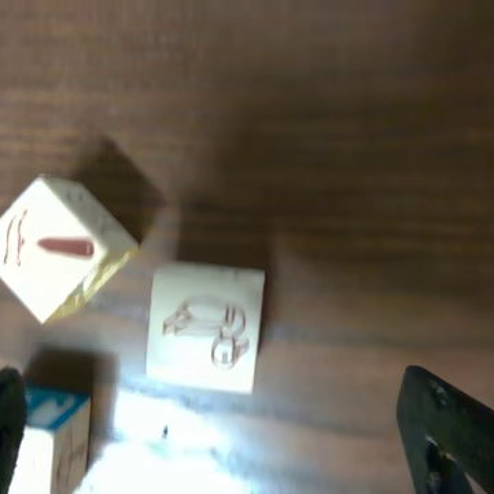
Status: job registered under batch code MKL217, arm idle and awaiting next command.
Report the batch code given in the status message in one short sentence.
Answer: The batch code is MKL217.
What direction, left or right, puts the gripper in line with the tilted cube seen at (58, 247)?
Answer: left
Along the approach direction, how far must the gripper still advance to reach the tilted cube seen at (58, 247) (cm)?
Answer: 4.3 centimetres
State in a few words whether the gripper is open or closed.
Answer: The gripper is open
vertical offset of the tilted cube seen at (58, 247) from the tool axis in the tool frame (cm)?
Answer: up: 1.8 centimetres
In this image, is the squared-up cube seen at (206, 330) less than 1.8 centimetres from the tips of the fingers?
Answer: no
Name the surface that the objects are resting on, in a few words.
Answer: A dark brown, wood-look surface
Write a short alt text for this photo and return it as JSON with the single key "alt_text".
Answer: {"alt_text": "Three small cubes with printed drawings on a dark brown surface, with dark gripper fingers at the edges of the view."}
